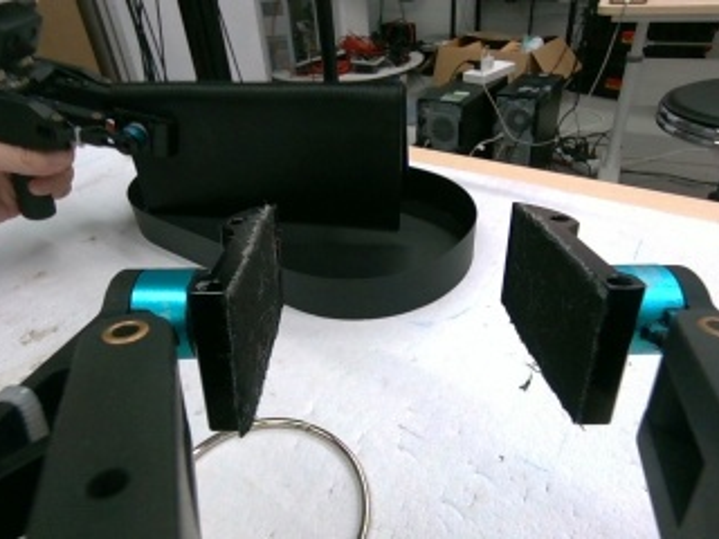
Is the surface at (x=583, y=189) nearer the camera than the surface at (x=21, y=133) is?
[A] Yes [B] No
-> [B]
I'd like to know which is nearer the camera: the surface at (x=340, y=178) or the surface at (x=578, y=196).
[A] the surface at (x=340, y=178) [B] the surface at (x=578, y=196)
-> [A]
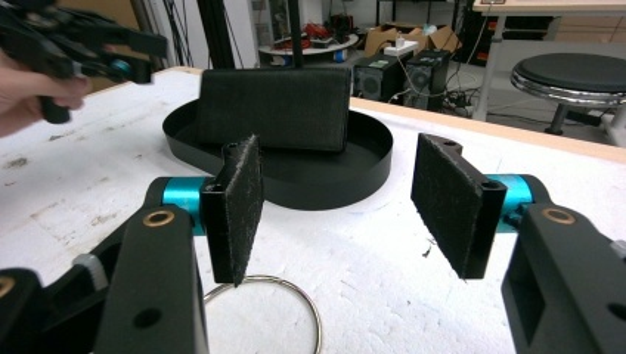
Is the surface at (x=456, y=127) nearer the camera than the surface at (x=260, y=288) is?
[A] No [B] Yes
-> [A]
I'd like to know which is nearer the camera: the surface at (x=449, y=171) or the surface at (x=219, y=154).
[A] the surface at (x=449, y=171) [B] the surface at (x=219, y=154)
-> [A]
